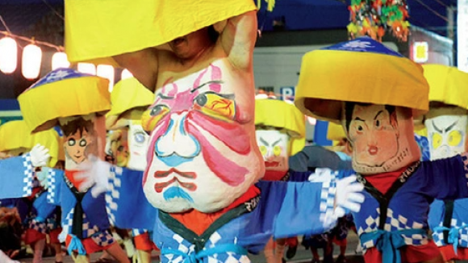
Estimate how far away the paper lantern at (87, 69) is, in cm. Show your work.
Endpoints: (77, 66), (96, 70)
Real size ≈ 34.9 cm
Apparent size = √((96 − 77)² + (70 − 66)²) = 19 px
Focal length ≈ 1050 px
Depth = focal length × real size / apparent size = 1050 × 34.9 / 19 = 1928.7 cm
